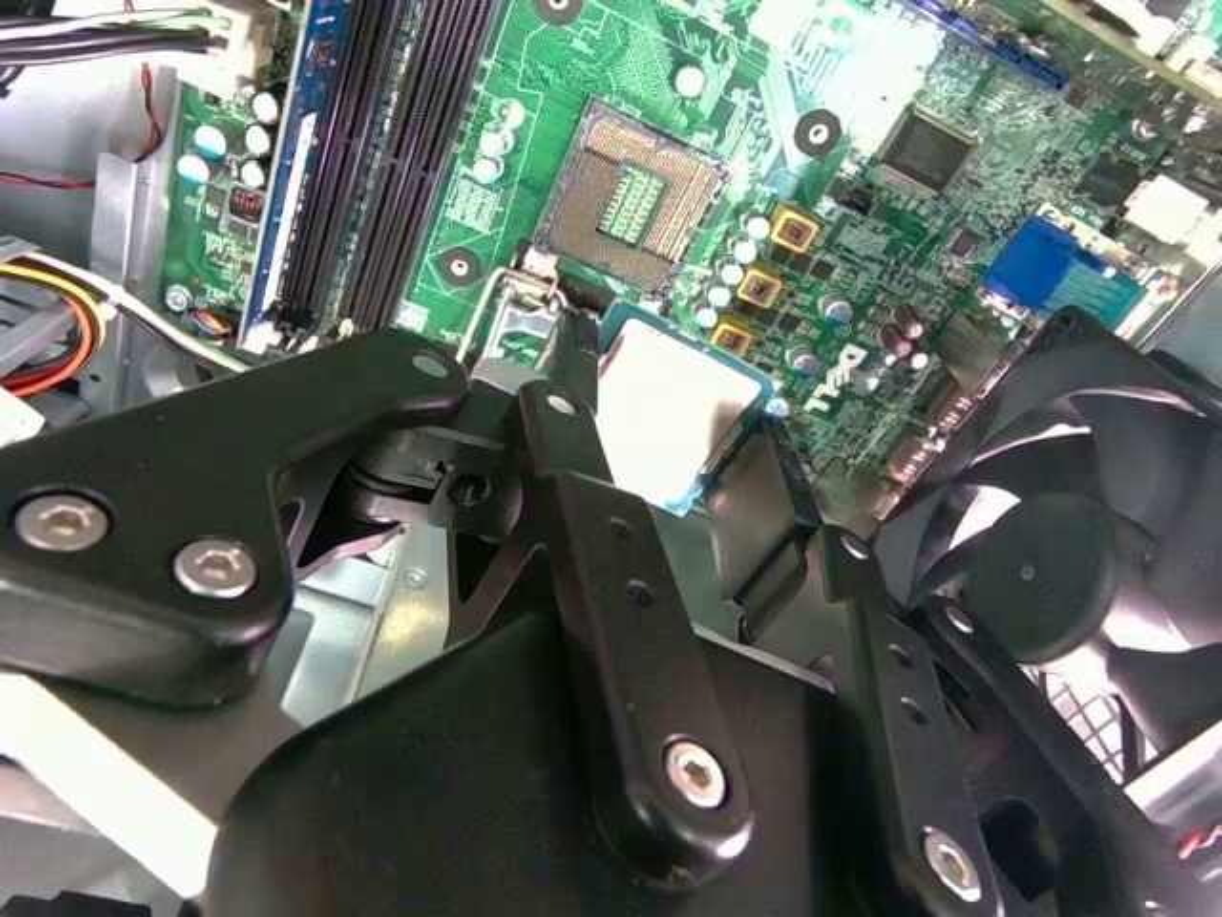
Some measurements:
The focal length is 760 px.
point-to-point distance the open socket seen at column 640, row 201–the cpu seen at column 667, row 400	0.084 metres.
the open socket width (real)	0.040 metres.
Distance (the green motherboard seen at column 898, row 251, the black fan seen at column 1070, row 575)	0.109 metres.
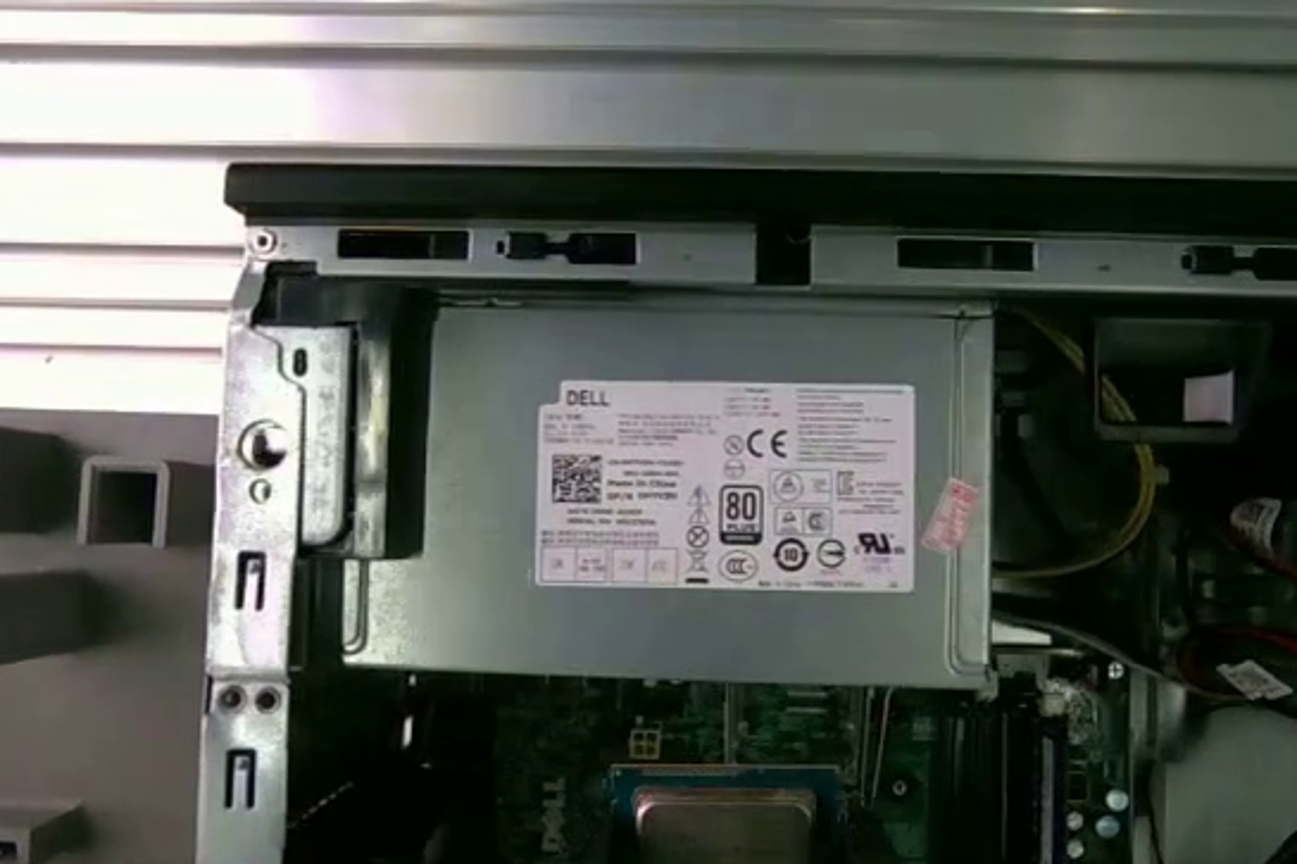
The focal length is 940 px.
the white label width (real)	0.043 metres.
